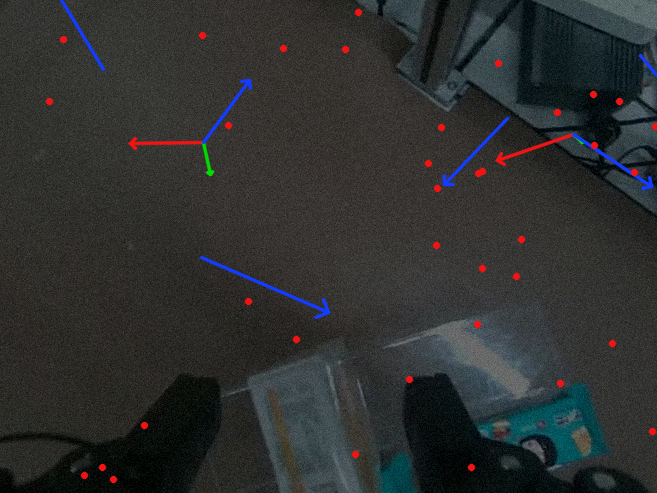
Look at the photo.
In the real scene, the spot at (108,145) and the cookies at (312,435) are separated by 497mm, point to point.
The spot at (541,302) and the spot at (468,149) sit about 196mm from each other.
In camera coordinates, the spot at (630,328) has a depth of 470mm.
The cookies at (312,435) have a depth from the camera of 190mm.
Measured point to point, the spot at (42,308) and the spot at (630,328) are 684mm apart.
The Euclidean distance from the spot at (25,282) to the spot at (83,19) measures 349mm.
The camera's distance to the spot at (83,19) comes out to 579mm.
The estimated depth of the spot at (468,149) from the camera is 513mm.
